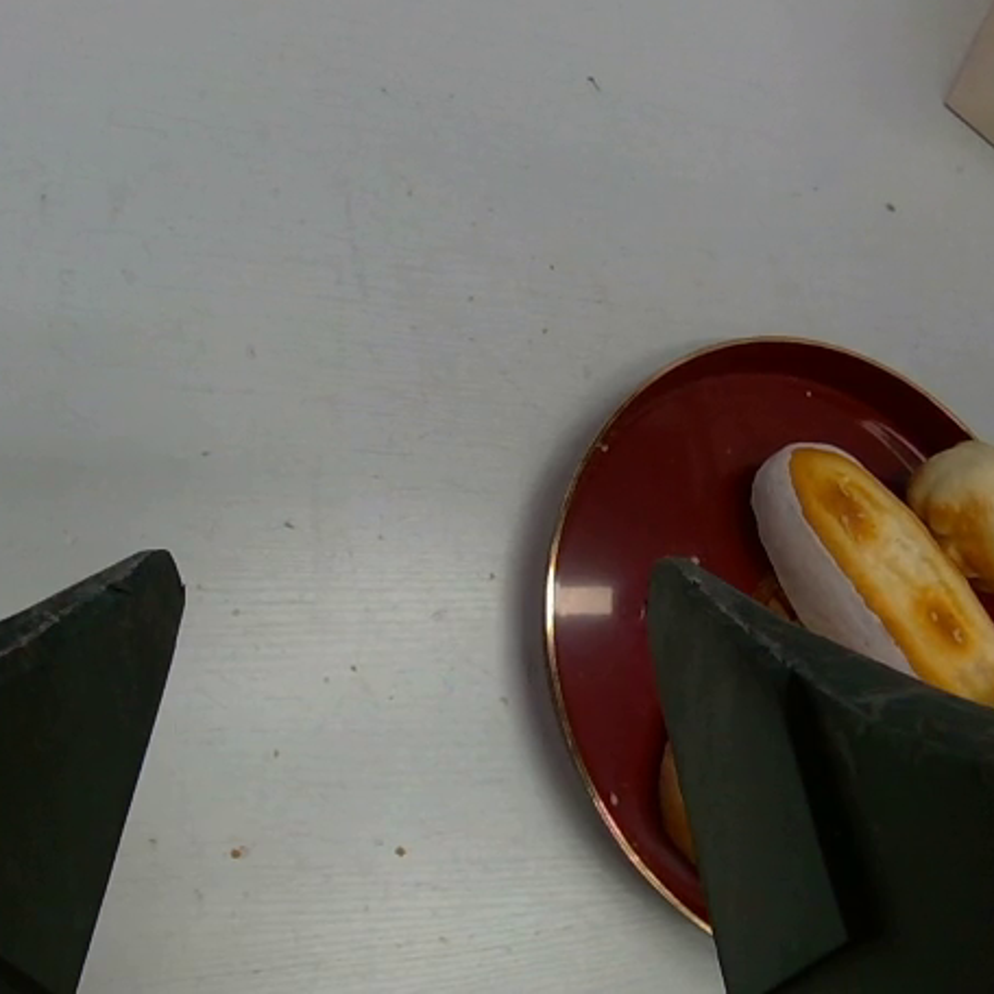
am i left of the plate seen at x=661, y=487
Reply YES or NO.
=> YES
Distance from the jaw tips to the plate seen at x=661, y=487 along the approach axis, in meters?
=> 0.186 meters ahead.
